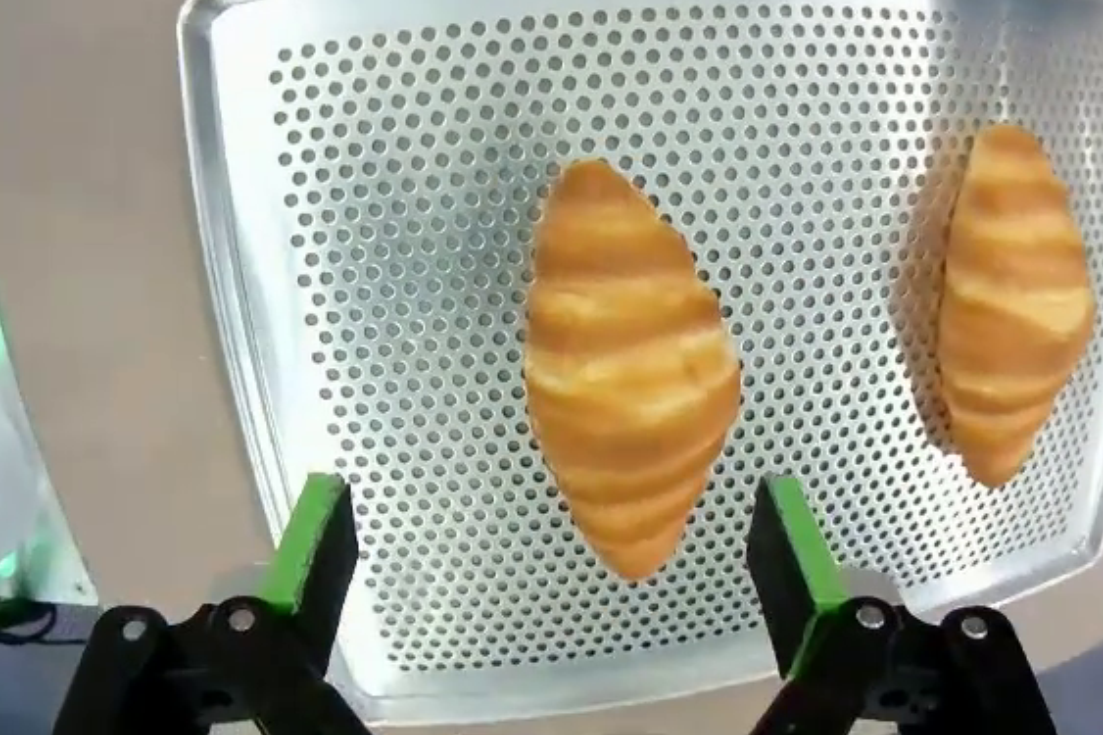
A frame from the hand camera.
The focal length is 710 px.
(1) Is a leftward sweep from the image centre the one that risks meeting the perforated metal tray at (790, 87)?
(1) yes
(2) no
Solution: 2
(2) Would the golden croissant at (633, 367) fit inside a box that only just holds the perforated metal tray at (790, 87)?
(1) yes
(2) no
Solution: 1
